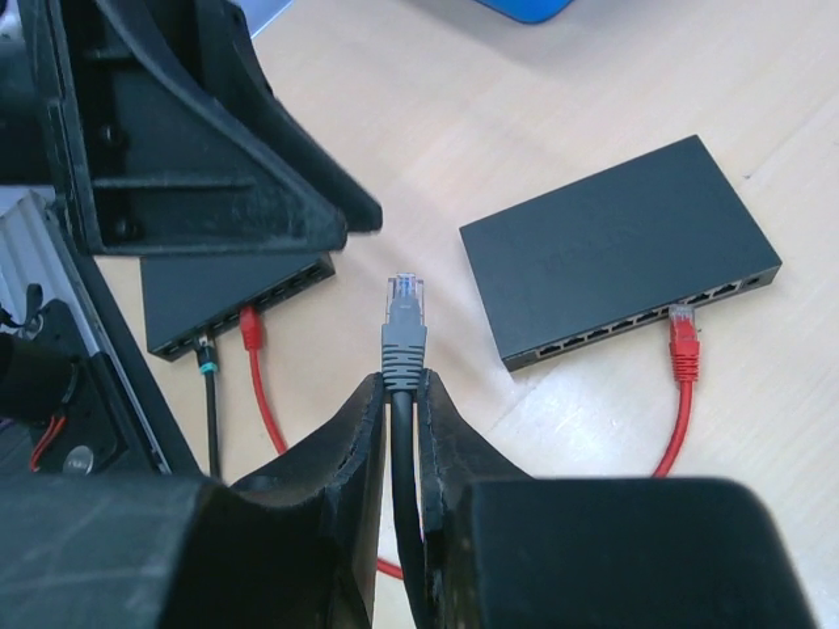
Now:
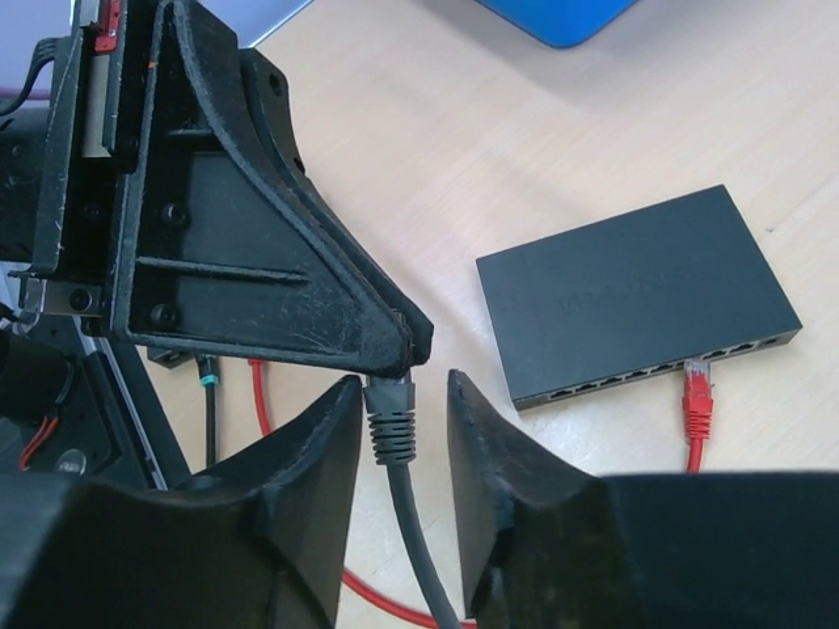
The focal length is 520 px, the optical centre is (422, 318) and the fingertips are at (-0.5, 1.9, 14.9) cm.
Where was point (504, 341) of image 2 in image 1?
[490, 304]
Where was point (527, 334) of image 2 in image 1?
[513, 295]
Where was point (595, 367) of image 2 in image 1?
[581, 320]
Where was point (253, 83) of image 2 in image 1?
[210, 21]
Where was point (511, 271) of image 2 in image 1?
[495, 236]
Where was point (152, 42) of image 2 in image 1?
out of view
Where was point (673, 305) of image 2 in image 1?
[653, 254]
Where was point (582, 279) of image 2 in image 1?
[564, 237]
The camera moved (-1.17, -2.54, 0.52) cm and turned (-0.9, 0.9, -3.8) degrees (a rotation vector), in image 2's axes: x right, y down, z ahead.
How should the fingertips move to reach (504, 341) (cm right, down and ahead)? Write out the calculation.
In image 1: (490, 304)
Lens distortion: small
Corrected for the turn = (490, 304) rotated by (0.9, -0.9, 3.8) degrees = (483, 300)
Parallax in y = 300 − 341 = -41 px
Pixels from centre = 300 − 318 = -18 px
Depth = (focal length × move down − pixels from centre × move ahead) ÷ parallax = (520 × (-2.54) − (-18) × 0.52) ÷ (-41) = (-1320.8 − (-9.36)) ÷ (-41) = -1311.44 ÷ (-41) = 32.0 cm
Right of the camera = (x − centre x) × depth ÷ focal length = (504 − 422) × 32.0 ÷ 520 = 5.0 cm
Down from the camera = (y − centre y) × depth ÷ focal length = (341 − 318) × 32.0 ÷ 520 = 1.4 cm
Offset = (right, down, depth) − fingertips = (5.0, 1.4, 32.0) − (-0.5, 1.9, 14.9) = (5.5, -0.5, 17.1) cm
Between the fingers? no
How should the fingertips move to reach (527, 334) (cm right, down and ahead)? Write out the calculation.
In image 1: (513, 295)
Lens distortion: small
Corrected for the turn = (513, 295) rotated by (0.9, -0.9, 3.8) degrees = (506, 293)
Parallax in y = 293 − 334 = -41 px
Pixels from centre = 293 − 318 = -25 px
Depth = (focal length × move down − pixels from centre × move ahead) ÷ parallax = (520 × (-2.54) − (-25) × 0.52) ÷ (-41) = (-1320.8 − (-13)) ÷ (-41) = -1307.8 ÷ (-41) = 31.9 cm
Right of the camera = (x − centre x) × depth ÷ focal length = (527 − 422) × 31.9 ÷ 520 = 6.4 cm
Down from the camera = (y − centre y) × depth ÷ focal length = (334 − 318) × 31.9 ÷ 520 = 1.0 cm
Offset = (right, down, depth) − fingertips = (6.4, 1.0, 31.9) − (-0.5, 1.9, 14.9) = (6.9, -0.9, 17.0) cm
Between the fingers? no
